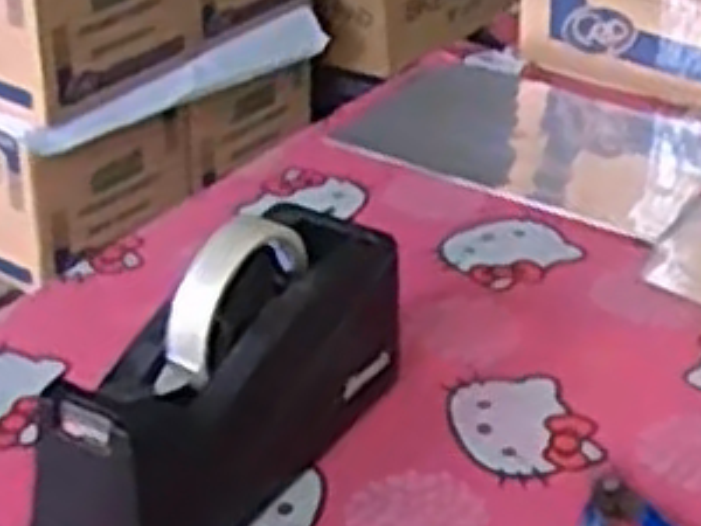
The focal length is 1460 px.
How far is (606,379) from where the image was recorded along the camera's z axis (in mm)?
802

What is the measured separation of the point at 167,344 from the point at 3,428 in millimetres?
133

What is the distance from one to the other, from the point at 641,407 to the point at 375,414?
14.2 cm

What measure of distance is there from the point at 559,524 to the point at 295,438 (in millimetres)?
135

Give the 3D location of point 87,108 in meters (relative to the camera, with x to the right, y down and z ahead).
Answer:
(-0.408, -0.241, 2.296)

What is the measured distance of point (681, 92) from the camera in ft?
3.635

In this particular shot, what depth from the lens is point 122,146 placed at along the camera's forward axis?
2.435m

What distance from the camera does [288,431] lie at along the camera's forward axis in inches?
28.12

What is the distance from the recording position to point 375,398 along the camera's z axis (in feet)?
2.561

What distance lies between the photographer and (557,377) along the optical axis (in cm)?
80.3

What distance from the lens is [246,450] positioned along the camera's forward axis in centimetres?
68.0

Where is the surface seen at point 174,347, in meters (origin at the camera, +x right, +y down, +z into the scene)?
(-0.082, 0.039, 0.693)

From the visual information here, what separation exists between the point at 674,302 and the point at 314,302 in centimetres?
26.1

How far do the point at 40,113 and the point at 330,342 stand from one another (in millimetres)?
1582

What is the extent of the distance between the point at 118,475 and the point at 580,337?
31.3 centimetres

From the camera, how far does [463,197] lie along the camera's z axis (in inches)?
38.31

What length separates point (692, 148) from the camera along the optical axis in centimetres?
107.2

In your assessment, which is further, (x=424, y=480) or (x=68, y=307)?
(x=68, y=307)

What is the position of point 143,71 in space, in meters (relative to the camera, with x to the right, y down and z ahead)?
(-0.335, -0.311, 2.383)
